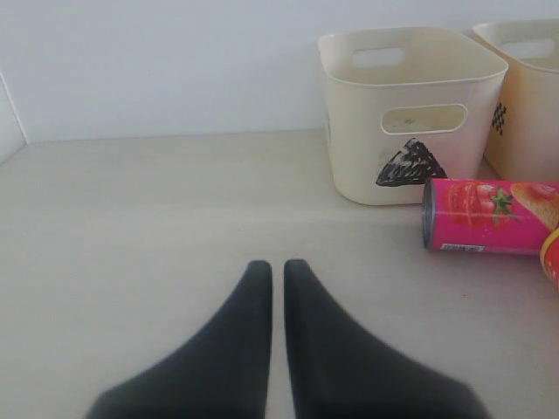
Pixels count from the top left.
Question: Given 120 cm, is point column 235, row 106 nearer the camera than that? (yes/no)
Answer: yes

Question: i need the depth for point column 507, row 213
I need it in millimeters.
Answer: It's roughly 356 mm from the lens.

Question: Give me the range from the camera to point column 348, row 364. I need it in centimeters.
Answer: The depth is 6.5 cm.

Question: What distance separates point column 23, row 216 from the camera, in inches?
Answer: Maybe 20.5 in.

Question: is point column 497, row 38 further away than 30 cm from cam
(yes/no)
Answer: yes

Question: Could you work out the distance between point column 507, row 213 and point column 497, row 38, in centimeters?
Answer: Approximately 35.0 cm.

